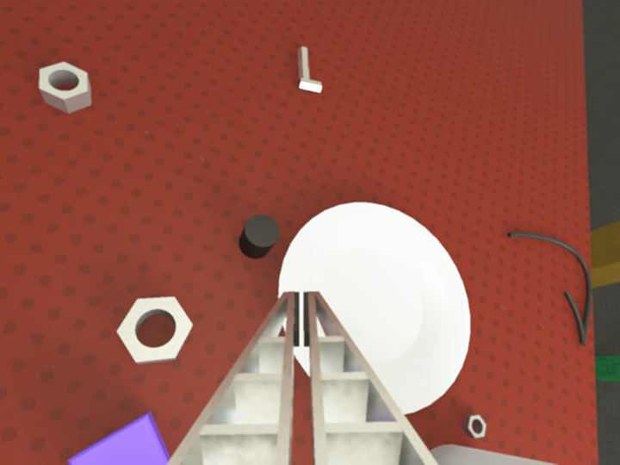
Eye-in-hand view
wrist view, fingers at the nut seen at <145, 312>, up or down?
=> down
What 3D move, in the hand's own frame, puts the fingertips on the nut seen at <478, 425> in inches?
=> 4.7 in to the right, then 6.2 in down, then 3.6 in forward
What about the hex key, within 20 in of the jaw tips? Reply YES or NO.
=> YES
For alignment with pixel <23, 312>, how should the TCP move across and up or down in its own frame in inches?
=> 5.7 in to the left, then 2.1 in down
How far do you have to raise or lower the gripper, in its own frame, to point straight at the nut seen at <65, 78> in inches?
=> 2.3 in up
